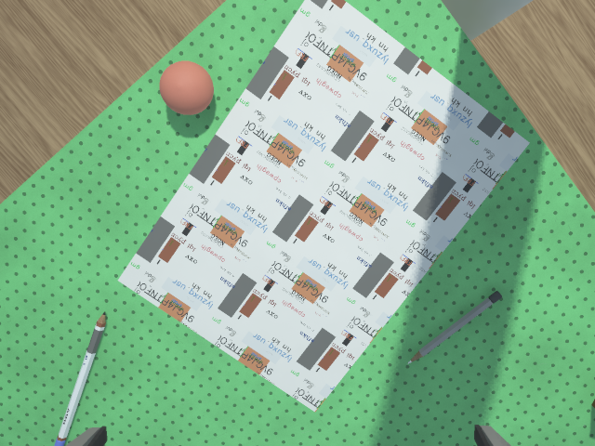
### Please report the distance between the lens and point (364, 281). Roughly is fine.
17 inches

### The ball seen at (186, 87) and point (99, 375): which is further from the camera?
point (99, 375)

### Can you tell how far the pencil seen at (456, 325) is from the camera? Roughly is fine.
16 inches

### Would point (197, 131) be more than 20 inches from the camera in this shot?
no

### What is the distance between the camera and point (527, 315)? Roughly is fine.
16 inches

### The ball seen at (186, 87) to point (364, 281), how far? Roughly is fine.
8 inches

